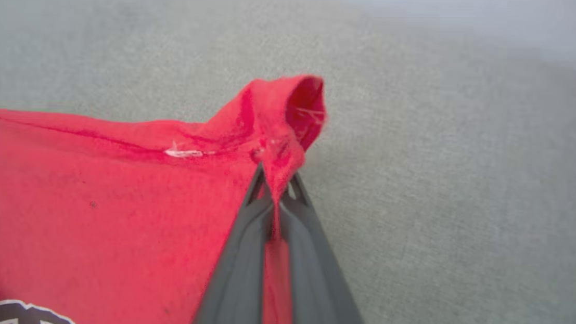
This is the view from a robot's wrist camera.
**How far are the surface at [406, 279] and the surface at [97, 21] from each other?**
17.1 in.

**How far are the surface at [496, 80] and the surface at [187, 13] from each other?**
13.9 in.

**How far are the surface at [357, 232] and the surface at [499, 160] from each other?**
5.5 in.

